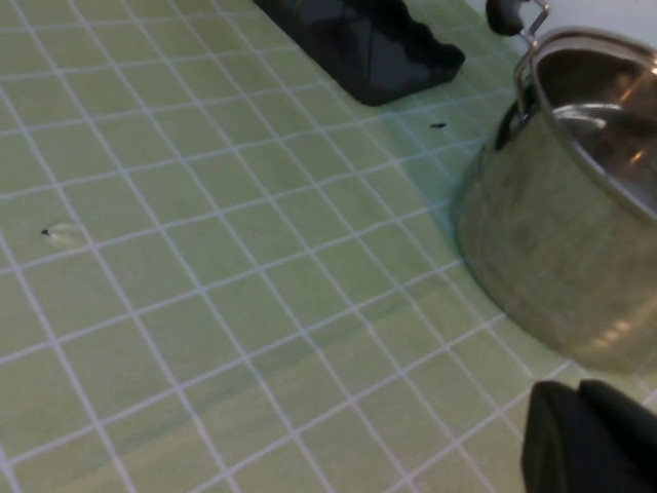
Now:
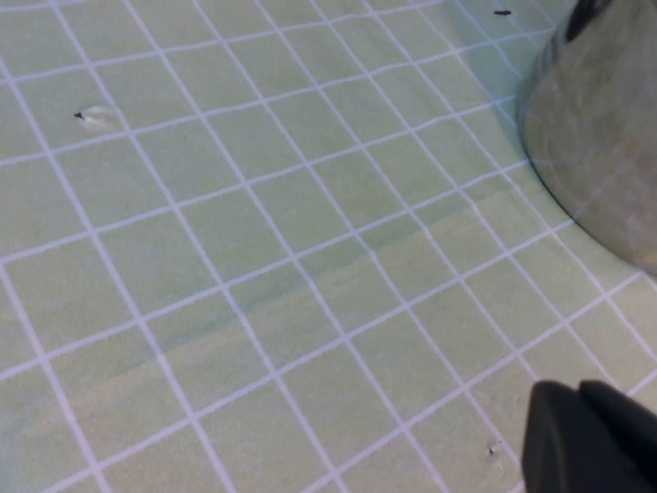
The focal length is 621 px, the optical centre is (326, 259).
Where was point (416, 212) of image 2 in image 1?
[360, 310]
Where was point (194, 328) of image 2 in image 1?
[149, 430]
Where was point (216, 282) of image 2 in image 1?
[171, 385]
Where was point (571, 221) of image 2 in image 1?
[503, 314]
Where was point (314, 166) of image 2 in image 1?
[265, 271]
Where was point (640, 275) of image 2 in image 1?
[569, 364]
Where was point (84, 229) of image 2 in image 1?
[47, 339]
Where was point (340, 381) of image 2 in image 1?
[288, 477]
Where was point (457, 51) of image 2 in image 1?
[396, 162]
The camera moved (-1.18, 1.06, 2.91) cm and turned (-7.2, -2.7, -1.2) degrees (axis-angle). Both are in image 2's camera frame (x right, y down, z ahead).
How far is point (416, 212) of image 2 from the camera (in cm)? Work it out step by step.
Match in image 1: (360, 310)
Lens distortion: small
Without the rotation = (360, 310) rotated by (7.2, 2.7, 1.2) degrees = (389, 233)
Shift in x = 389 - 416 = -27 px
Pixels from centre = 389 - 326 = 63 px
Depth = (focal length * move right - pixels from centre * move ahead) / shift = (621 * (-1.18) - 63 * 2.91) / (-27) = (-732.78 - 183.33) / (-27) = -916.11 / (-27) = 33.9 cm
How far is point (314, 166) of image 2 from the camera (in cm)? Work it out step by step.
Match in image 1: (265, 271)
Lens distortion: small
Without the rotation = (265, 271) rotated by (7.2, 2.7, 1.2) degrees = (295, 192)
Shift in y = 192 - 166 = 26 px
Pixels from centre = 192 - 259 = -67 px
Depth = (focal length * move down - pixels from centre * move ahead) / shift = (621 * 1.06 - (-67) * 2.91) / 26 = (658.26 - (-194.97)) / 26 = 853.23 / 26 = 32.8 cm
